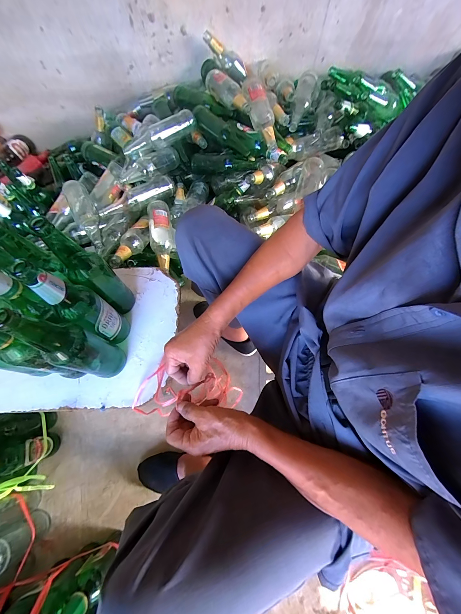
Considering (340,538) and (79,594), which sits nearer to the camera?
(340,538)

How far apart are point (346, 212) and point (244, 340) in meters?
0.49

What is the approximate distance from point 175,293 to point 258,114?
1.984ft

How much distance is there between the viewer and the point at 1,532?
1.792 ft

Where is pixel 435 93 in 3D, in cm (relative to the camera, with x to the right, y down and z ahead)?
(17.9, -18.7, 21.3)

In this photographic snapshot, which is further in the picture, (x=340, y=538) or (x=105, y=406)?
(x=105, y=406)

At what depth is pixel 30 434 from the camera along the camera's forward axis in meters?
0.64

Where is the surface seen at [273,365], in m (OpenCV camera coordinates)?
(0.085, 0.115, 0.483)

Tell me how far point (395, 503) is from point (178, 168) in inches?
39.45

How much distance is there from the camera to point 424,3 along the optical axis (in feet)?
2.67

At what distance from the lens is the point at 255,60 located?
91.4 cm

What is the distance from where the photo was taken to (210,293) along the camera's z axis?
0.52m

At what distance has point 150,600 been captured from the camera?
23.3 centimetres

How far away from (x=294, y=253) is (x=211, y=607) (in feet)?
1.40

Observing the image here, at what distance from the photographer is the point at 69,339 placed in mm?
370

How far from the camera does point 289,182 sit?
80.1 centimetres

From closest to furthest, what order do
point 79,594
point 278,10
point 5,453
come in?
point 79,594
point 5,453
point 278,10

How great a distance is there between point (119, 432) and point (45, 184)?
1016mm

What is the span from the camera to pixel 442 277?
0.18m

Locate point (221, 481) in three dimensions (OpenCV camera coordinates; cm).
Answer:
(-1.3, 23.9, 33.3)

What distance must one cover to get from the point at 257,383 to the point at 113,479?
479 millimetres

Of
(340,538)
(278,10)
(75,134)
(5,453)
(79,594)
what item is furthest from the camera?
(75,134)

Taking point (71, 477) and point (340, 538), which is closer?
point (340, 538)
